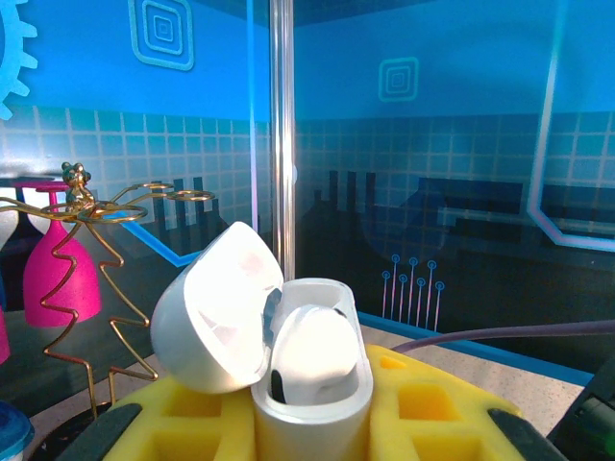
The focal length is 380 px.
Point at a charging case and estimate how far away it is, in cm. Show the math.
Location: (221, 314)
Edges: (190, 265), (367, 433)
Apparent size = sqrt((367 - 190)**2 + (433 - 265)**2) = 244 px
Physical size ~ 4.1 cm
Distance = focal length * physical size / apparent size = 380 * 4.1 / 244 = 6.4 cm
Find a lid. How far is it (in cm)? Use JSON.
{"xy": [15, 427], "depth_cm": 34.3}
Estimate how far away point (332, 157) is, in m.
0.800
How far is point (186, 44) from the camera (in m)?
0.630
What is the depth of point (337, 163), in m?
0.795
